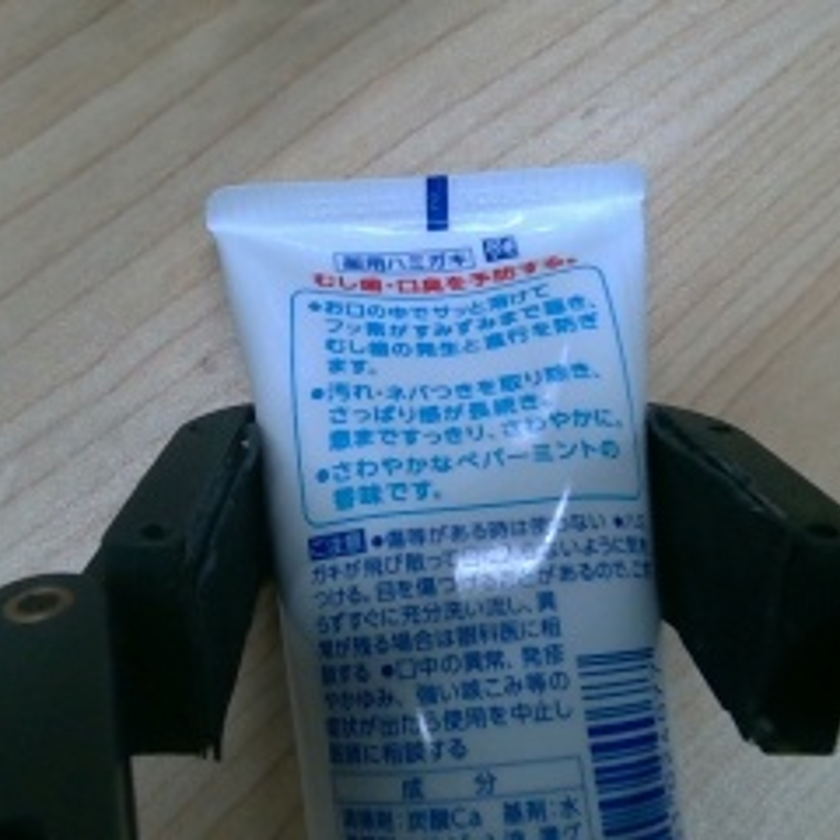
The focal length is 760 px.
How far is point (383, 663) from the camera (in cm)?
8.3
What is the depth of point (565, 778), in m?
0.078
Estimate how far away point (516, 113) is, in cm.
11.8
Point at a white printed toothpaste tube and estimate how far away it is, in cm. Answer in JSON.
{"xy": [435, 292], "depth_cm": 9.9}
